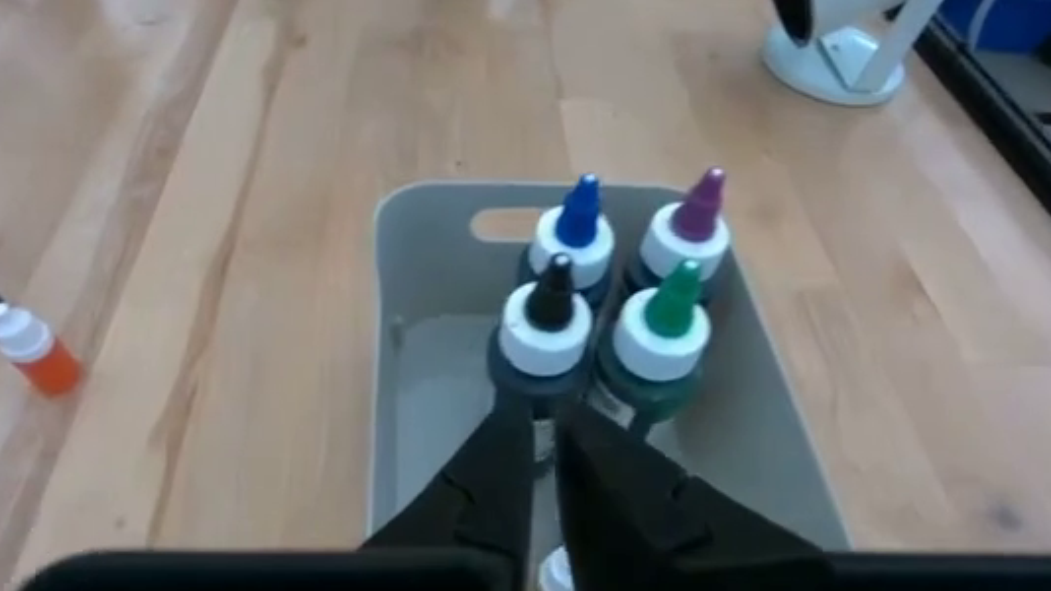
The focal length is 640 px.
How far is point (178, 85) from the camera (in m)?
0.415
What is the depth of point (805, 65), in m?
0.463
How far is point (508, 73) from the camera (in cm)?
45.0
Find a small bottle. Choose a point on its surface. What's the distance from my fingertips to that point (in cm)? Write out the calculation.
Where the fingertips would meet: at (542, 420), depth ≈ 10.9 cm
Small bottle: at (28, 343), depth ≈ 25.4 cm
Ahead = object depth − fingertip depth = 25.4 − 10.9 = 14.5 cm
Right of the fingertips ≈ -19.1 cm
Down from the fingertips ≈ -0.6 cm
Total distance = √(ahead² + right² + down²) = √(14.5² + (-19.1)² + (-0.6)²) = 24.0 cm
